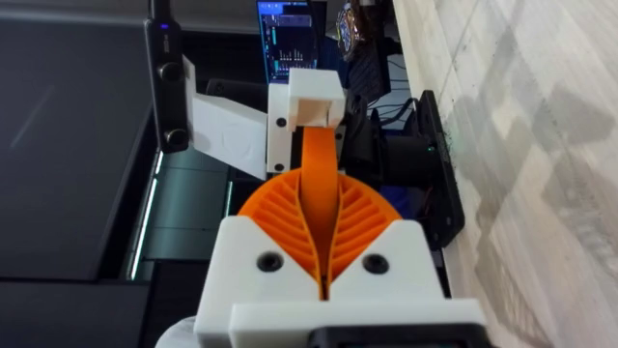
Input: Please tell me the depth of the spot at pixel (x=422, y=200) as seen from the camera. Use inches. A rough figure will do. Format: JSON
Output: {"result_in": 18}
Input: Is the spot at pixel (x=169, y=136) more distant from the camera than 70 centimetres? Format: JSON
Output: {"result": false}
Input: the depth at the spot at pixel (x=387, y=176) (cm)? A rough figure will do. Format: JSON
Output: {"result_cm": 42}
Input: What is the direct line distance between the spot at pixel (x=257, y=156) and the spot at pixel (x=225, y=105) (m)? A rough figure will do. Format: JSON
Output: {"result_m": 0.05}
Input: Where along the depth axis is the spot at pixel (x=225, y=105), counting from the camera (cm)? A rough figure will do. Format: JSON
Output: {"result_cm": 29}
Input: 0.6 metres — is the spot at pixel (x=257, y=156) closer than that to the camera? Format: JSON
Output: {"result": true}
